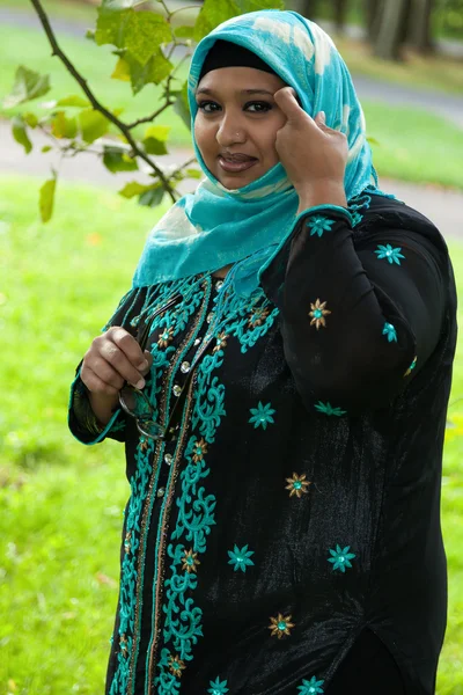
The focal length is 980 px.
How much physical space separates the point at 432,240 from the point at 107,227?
6.97 m

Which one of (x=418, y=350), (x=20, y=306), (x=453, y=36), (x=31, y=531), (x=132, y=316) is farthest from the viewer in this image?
(x=453, y=36)

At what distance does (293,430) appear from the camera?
6.16 feet

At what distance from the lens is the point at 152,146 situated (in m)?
3.06

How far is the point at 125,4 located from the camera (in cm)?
256

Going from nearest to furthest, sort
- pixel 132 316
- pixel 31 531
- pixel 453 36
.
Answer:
pixel 132 316
pixel 31 531
pixel 453 36

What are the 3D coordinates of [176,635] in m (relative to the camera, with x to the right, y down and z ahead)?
(-0.11, 0.59, 2.02)

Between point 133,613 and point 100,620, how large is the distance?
5.81 ft

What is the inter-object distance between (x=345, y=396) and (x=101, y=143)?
1.73 meters

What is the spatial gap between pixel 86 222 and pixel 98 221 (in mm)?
127

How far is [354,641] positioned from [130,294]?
932 millimetres

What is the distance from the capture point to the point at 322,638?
6.22 ft

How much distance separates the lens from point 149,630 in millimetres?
2086

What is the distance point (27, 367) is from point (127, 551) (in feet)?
12.6

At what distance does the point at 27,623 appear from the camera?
3.75 metres

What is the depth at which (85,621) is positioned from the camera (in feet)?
12.3

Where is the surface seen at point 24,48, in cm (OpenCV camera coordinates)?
(-359, -520, 1708)

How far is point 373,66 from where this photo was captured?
23.2 meters

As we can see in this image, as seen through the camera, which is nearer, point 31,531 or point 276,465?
point 276,465

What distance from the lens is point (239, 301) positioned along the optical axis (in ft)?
6.51

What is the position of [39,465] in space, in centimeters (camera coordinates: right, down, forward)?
(-97, 60, 499)

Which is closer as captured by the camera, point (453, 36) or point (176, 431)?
point (176, 431)
